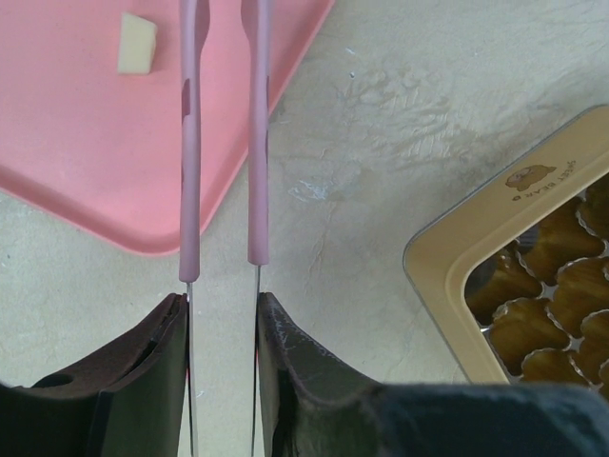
Drag the gold gridded box at (537,318) horizontally toward the nearest side edge of the frame. Which of its sides is at the front, right or left?
Answer:
right
To centre the gold gridded box at (537,318) in the photo, should the gold gridded box at (537,318) be slid left or right, as seen from the camera?
Answer:
left
